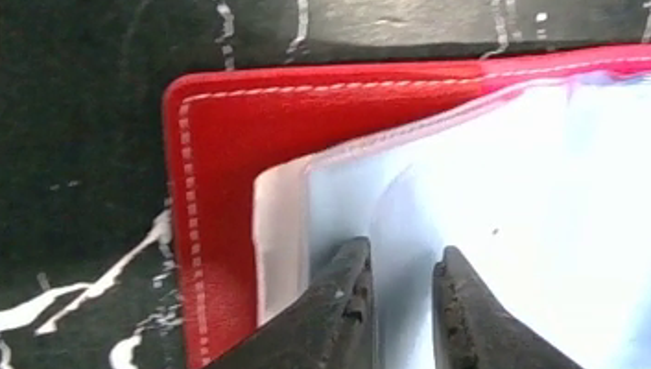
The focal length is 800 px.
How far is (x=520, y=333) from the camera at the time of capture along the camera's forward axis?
97 mm

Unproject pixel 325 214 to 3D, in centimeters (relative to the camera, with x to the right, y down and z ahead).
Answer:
(0.0, 0.5, 14.2)

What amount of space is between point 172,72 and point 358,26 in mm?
34

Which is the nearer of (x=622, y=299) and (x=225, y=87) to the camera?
(x=225, y=87)

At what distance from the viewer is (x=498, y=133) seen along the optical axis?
0.504ft

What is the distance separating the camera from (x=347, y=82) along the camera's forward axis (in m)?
0.15

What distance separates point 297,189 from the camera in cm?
14.5

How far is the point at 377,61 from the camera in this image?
0.490 ft

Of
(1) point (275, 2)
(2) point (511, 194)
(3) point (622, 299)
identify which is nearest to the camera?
(1) point (275, 2)

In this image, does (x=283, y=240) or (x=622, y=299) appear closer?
(x=283, y=240)

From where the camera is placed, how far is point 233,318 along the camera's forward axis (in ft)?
0.56

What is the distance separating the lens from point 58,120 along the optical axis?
143mm

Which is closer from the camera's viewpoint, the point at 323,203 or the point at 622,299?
the point at 323,203

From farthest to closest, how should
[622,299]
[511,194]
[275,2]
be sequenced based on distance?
1. [622,299]
2. [511,194]
3. [275,2]

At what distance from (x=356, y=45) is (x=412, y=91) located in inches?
0.54

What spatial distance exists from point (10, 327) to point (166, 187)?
4.3 cm

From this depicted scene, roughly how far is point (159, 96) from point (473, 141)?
0.191 ft

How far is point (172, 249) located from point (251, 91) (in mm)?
38

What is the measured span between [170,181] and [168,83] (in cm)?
2.0

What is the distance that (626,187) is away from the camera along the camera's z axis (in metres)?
0.17

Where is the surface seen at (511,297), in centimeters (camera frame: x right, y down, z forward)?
(4.1, 2.5, 17.4)

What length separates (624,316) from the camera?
19.0 cm

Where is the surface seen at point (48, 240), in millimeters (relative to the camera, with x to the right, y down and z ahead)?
(-51, 10, 155)
